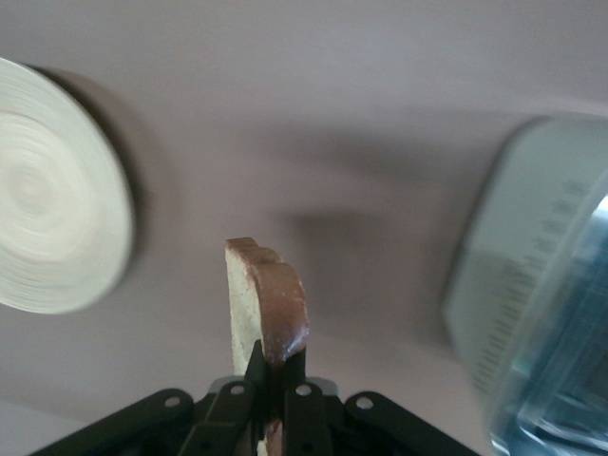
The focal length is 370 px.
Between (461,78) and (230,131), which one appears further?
(230,131)

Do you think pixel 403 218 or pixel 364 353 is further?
pixel 364 353

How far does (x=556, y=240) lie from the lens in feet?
0.746

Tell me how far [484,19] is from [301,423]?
36.9 cm

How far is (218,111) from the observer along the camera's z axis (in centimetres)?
39.0

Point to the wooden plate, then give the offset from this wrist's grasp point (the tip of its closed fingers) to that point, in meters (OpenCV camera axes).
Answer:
(47, 228), offset (-0.316, -0.061, 0.296)

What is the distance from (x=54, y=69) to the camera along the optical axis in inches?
15.80

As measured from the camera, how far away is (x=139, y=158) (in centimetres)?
42.0

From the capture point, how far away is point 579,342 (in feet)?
0.729

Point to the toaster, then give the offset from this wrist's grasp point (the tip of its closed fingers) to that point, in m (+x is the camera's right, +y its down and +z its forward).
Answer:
(532, 284), offset (0.160, -0.023, 0.077)

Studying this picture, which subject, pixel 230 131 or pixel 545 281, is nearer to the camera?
pixel 545 281

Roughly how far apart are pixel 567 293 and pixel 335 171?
0.778 feet

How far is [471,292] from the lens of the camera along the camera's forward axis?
347mm

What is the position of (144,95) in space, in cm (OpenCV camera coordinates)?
(-17.5, -14.5, 39.6)

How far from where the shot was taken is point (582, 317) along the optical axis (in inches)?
8.52

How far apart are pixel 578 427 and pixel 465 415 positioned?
0.814ft

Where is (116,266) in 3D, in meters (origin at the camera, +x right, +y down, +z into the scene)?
(-0.228, 0.044, 0.439)

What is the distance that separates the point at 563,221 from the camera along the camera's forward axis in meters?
0.225

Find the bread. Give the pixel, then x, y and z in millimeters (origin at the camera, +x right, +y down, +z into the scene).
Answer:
(268,309), at (-14, 30, 137)

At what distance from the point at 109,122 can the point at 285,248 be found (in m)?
0.245
